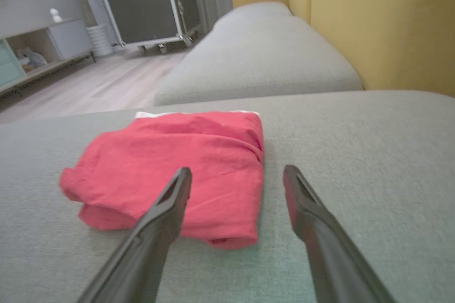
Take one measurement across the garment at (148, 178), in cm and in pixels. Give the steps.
Physical size ~ 15.9 cm
Edge pixels: (61, 176), (262, 181)
Size in the image = sqrt((262 - 61)**2 + (181 - 176)**2) = 201 px
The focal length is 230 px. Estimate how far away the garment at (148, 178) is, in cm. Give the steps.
Distance from the camera = focal length * physical size / size in the image = 230 * 15.9 / 201 = 18.2 cm
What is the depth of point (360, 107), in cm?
32.0
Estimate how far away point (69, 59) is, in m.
2.35
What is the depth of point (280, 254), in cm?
16.2
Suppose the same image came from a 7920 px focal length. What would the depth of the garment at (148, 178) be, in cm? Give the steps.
Distance from the camera = focal length * physical size / size in the image = 7920 * 15.9 / 201 = 626.5 cm
